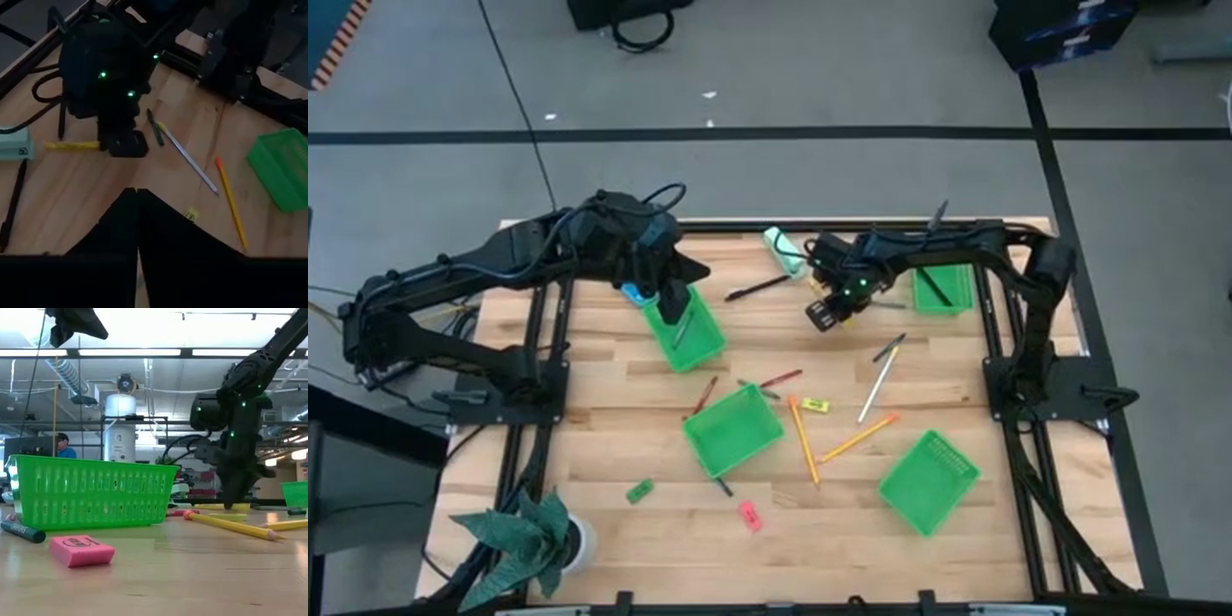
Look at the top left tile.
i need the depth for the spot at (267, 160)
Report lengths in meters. 0.540
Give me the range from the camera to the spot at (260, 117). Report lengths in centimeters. 67.8
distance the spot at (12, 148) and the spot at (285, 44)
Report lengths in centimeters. 280.7
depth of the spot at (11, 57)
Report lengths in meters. 1.623
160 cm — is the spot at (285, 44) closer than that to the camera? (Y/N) N
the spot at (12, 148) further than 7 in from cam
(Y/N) Y
